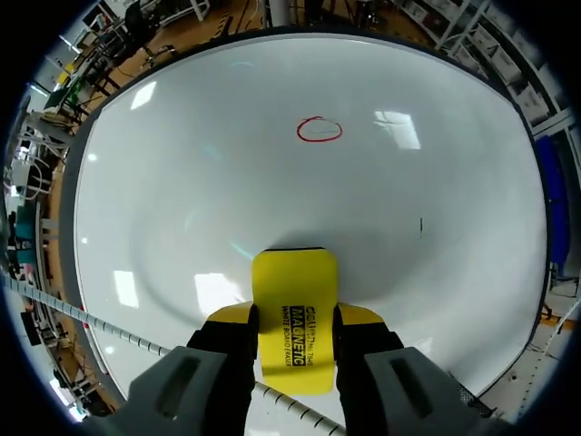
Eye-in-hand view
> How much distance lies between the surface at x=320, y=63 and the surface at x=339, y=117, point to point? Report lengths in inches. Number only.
3.0
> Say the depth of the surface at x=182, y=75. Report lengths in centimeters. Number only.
15.1
